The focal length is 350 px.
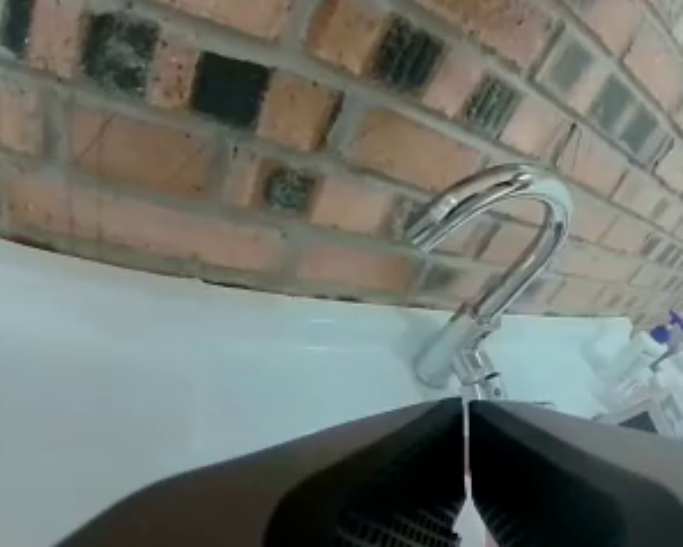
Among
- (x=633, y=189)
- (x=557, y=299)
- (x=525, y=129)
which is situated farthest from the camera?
(x=557, y=299)

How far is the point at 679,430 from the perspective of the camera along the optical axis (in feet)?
0.601

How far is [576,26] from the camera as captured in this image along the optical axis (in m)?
0.182

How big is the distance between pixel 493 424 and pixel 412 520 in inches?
1.39

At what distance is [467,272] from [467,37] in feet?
0.813

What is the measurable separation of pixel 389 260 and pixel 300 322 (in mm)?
104

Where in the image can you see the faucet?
(461,336)

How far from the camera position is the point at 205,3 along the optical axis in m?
0.174

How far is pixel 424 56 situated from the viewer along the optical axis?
8.02 inches

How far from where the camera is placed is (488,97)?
0.742ft

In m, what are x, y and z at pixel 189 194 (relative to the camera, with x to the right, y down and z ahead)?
(-0.114, -0.055, 0.262)

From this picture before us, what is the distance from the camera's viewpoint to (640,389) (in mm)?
399

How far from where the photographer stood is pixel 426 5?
0.179 m

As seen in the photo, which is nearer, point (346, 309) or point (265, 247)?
point (265, 247)

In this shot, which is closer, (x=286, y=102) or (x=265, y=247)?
(x=286, y=102)

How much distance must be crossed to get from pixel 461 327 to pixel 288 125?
0.774ft

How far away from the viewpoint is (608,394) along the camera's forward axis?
455mm

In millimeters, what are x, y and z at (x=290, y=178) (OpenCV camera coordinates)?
(-40, -70, 263)
